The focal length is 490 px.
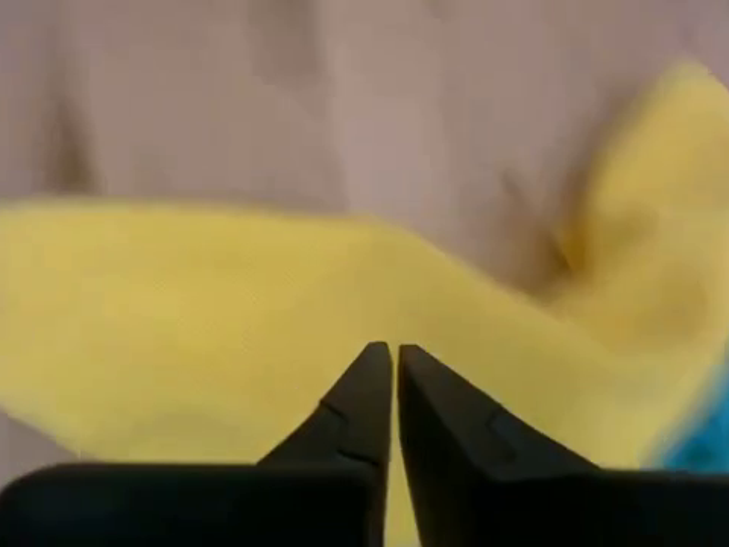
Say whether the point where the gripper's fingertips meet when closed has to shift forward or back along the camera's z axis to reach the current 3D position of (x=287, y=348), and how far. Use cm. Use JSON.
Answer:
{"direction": "forward", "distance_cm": 6.2}

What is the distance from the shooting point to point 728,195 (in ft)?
0.565

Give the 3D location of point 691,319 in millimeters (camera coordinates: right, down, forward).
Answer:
(106, 15, 160)

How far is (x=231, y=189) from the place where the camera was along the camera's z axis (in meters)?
0.190

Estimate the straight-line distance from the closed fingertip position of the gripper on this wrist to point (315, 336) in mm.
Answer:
66

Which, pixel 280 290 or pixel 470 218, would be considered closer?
pixel 280 290

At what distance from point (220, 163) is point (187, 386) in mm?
84

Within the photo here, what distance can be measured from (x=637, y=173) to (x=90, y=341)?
0.202m

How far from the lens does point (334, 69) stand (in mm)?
195

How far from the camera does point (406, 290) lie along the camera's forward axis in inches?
6.71

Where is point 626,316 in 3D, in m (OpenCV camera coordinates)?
(0.087, 0.014, 0.165)

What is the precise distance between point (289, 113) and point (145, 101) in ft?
0.178

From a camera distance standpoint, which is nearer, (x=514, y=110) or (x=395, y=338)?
(x=395, y=338)

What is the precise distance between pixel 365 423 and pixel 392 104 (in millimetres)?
159

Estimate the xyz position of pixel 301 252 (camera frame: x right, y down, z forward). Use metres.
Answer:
(-0.022, -0.007, 0.172)

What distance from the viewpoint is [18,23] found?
17.4 cm

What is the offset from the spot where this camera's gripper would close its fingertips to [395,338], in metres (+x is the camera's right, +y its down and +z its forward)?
(0.003, 0.003, 0.059)

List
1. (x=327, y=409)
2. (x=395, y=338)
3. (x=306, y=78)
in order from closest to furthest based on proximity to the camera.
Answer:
(x=327, y=409)
(x=395, y=338)
(x=306, y=78)

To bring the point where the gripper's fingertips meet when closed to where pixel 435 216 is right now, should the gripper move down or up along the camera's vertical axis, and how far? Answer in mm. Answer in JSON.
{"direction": "up", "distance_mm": 42}

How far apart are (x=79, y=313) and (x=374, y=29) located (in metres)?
0.154

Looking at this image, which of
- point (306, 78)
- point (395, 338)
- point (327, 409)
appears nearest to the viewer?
point (327, 409)

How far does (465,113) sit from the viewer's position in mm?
205

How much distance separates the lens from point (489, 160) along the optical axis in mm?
207

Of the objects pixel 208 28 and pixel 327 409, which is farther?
pixel 208 28

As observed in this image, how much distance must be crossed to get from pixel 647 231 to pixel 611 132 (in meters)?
0.064

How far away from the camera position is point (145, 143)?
0.184 meters

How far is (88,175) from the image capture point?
0.181 m
